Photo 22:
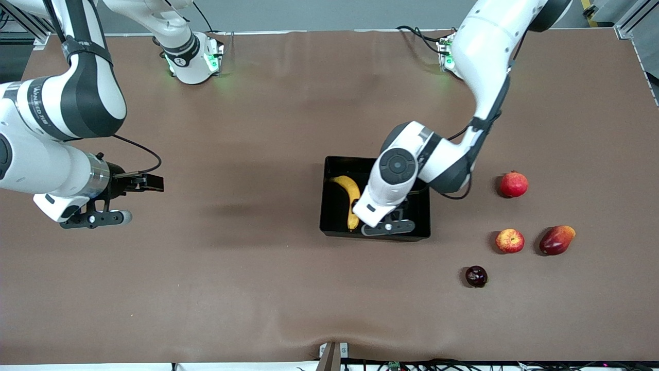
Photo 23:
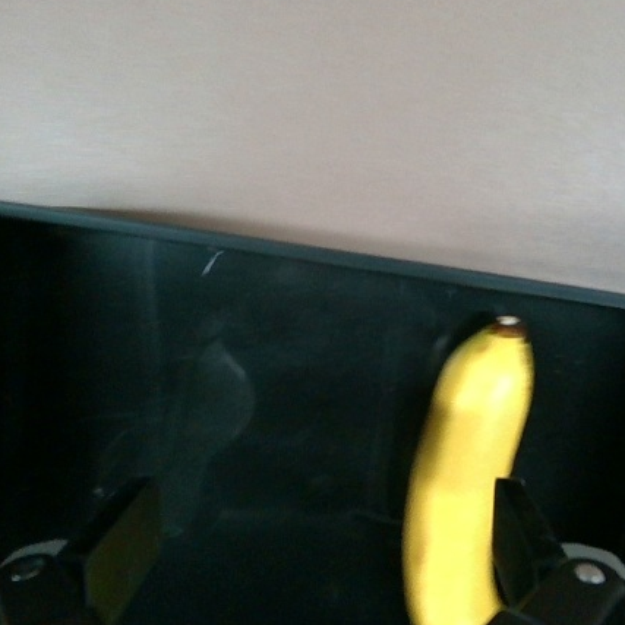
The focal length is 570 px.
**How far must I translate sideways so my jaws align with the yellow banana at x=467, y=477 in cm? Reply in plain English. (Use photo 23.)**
Roughly 5.3 centimetres to the right for the yellow banana at x=467, y=477.

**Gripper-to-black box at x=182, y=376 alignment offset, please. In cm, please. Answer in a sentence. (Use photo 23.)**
Adjust 7.3 centimetres to the left and 1.5 centimetres up.

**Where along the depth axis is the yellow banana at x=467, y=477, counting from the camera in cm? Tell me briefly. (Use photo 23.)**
Depth: 22.8 centimetres.

